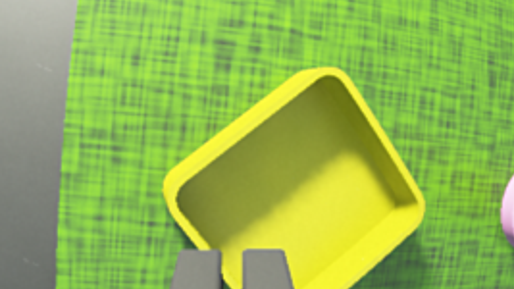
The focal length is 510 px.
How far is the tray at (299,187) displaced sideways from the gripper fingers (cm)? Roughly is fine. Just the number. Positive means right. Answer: 5
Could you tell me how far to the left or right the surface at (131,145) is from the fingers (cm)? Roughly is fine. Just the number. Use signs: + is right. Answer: -7
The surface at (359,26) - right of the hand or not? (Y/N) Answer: Y
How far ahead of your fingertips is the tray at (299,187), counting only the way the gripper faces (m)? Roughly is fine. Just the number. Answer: 0.25
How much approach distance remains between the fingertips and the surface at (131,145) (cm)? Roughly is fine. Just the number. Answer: 23
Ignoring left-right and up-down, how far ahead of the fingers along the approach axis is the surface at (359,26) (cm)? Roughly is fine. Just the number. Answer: 28
